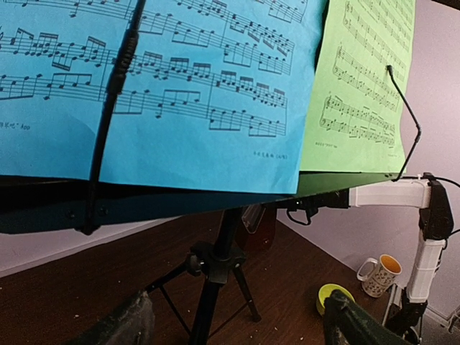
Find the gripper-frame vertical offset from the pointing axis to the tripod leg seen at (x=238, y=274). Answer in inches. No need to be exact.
The TCP, moving up or down in gripper coordinates to center on the tripod leg seen at (x=238, y=274), needs to go 7 inches down.
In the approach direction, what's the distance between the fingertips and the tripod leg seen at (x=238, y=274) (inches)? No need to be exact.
7 inches in the pointing direction.
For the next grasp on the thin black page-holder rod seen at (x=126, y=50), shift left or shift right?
That's left.
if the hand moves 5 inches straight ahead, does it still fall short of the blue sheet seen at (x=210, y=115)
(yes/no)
no
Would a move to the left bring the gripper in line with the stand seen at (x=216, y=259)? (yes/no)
yes
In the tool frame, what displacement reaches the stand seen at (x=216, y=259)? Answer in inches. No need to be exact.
The TCP reaches the stand seen at (x=216, y=259) after a tool-frame translation of 1 inch to the left, 4 inches down and 6 inches forward.
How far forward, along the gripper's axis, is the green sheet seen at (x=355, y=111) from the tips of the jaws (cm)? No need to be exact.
Something like 15 centimeters.
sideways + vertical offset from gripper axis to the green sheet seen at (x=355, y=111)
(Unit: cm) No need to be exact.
Move the gripper 11 centimeters to the right and 6 centimeters up.
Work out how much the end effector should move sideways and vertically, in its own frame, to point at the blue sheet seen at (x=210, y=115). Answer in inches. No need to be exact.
Aligning the claw with the blue sheet seen at (x=210, y=115) in gripper coordinates takes 1 inch to the left and 3 inches up.
